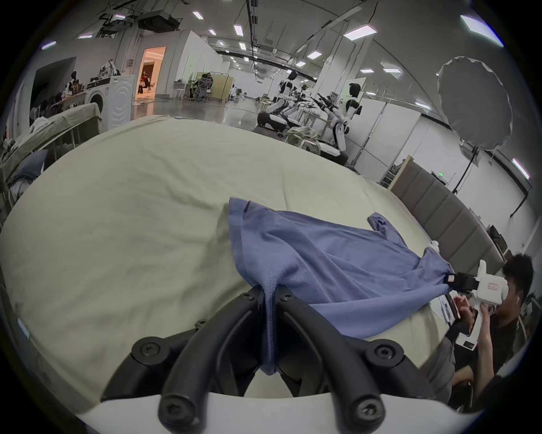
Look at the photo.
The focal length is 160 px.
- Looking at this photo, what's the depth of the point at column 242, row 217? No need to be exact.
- 27 centimeters
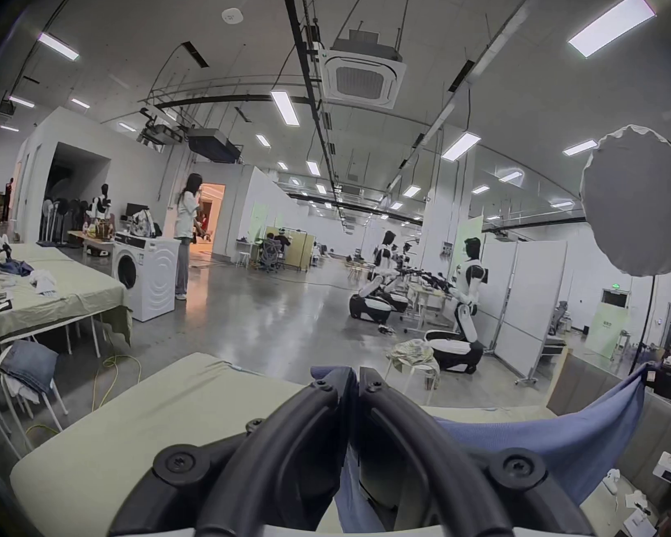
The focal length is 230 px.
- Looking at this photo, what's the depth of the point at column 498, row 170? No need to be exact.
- 629 centimeters
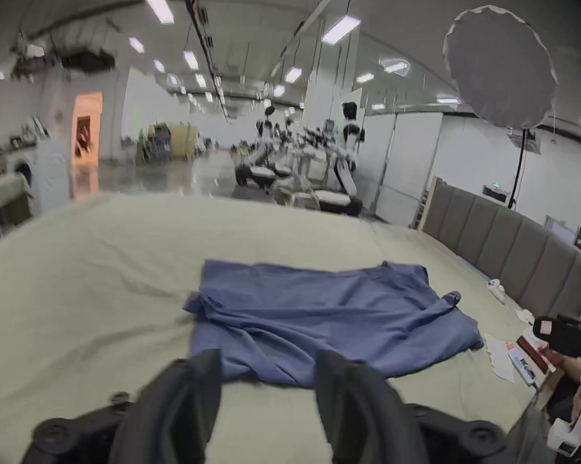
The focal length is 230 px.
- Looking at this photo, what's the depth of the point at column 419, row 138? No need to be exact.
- 270 centimeters
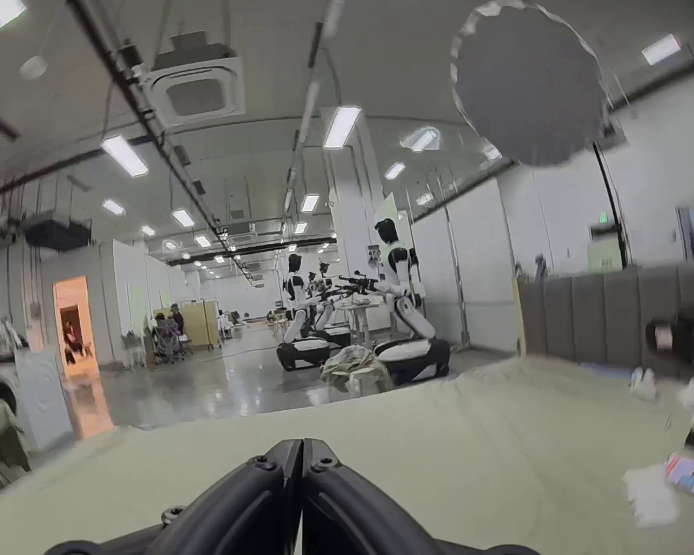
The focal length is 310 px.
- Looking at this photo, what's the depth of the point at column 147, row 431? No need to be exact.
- 91 centimeters
